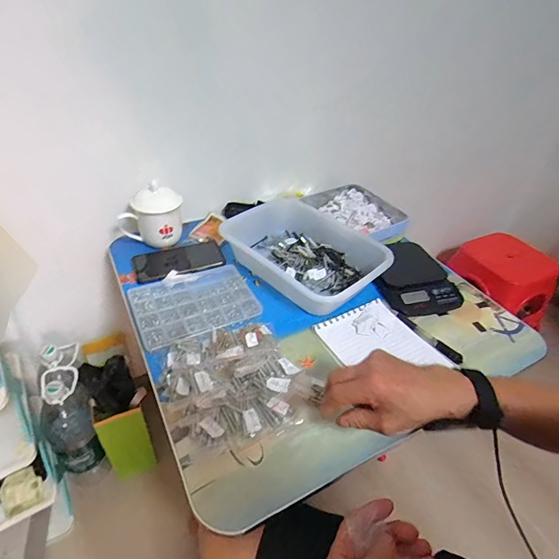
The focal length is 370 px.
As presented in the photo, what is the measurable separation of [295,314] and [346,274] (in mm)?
139

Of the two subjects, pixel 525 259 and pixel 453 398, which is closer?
pixel 453 398

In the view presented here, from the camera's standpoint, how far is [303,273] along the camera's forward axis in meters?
0.71

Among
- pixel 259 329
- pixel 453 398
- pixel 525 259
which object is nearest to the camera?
pixel 453 398

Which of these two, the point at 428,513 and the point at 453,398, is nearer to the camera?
the point at 453,398

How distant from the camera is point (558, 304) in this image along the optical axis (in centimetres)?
137.4

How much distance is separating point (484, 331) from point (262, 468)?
43.7cm

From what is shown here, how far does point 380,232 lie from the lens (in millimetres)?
814

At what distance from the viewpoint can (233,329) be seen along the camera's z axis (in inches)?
23.69

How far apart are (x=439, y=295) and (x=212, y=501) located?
1.630 feet

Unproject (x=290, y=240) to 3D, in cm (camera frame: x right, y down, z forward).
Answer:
(2.3, -8.3, 79.7)

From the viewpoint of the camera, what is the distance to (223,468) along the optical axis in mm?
432

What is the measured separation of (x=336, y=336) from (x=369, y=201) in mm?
427

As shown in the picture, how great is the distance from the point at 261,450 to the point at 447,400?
0.725ft

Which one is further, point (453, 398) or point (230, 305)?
point (230, 305)

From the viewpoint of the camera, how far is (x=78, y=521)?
797mm

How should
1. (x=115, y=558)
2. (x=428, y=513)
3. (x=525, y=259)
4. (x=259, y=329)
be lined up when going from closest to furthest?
1. (x=259, y=329)
2. (x=115, y=558)
3. (x=428, y=513)
4. (x=525, y=259)

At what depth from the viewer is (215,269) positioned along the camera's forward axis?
0.70 meters

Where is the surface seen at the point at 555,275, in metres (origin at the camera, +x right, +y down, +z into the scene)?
(0.909, -0.014, 1.239)

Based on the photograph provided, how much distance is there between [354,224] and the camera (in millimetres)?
841

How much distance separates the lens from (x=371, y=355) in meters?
0.42

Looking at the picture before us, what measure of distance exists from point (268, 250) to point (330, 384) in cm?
39.6

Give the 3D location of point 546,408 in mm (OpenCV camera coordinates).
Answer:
(297, 143, 418)
